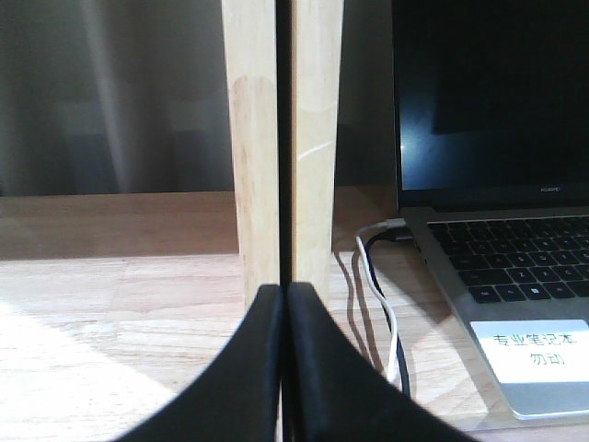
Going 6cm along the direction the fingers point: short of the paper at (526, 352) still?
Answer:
yep
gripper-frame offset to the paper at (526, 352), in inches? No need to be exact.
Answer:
right by 6in; down by 5in; forward by 5in
